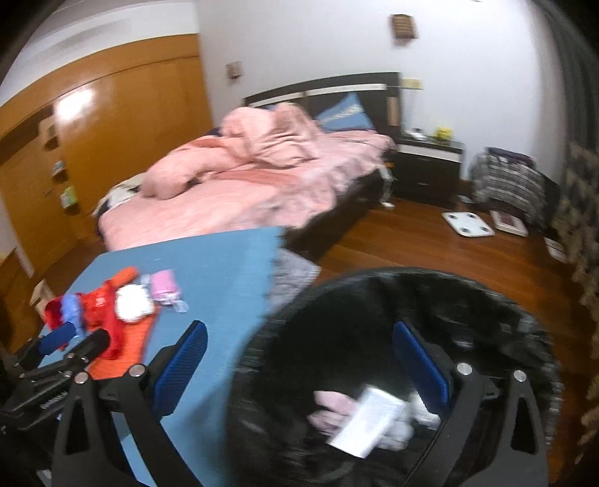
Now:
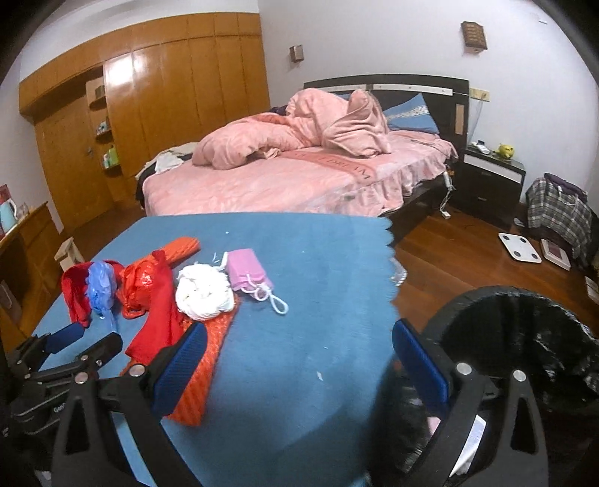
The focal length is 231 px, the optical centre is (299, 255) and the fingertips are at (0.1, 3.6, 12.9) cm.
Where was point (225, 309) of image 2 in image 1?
[147, 313]
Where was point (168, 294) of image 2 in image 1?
[114, 309]
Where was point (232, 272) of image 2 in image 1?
[153, 288]
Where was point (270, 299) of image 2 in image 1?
[176, 303]
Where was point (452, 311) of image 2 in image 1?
[313, 296]
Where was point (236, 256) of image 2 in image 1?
[157, 276]
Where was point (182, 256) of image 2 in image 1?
[126, 282]
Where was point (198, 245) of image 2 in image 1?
[137, 272]
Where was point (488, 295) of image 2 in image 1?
[358, 279]
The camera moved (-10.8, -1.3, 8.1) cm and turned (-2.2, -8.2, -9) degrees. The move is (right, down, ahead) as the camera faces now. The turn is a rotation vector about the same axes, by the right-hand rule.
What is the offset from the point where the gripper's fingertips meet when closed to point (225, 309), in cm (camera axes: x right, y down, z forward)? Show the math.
In image 1: (147, 313)
Lens distortion: too large to triangulate
Depth by eye ≈ 19.9 cm
Right of the camera ≈ -6.8 cm
Down from the camera ≈ 4.9 cm
Offset = (right, down, depth) - fingertips = (-6.8, 4.9, 19.9) - (0.1, 3.6, 12.9) = (-6.9, 1.3, 7.0) cm
Between the fingers? no
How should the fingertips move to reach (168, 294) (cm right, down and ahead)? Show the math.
In image 1: (114, 309)
Lens distortion: too large to triangulate
Depth by eye ≈ 21.2 cm
Right of the camera ≈ -13.9 cm
Down from the camera ≈ 4.1 cm
Offset = (right, down, depth) - fingertips = (-13.9, 4.1, 21.2) - (0.1, 3.6, 12.9) = (-14.0, 0.5, 8.3) cm
Between the fingers? no
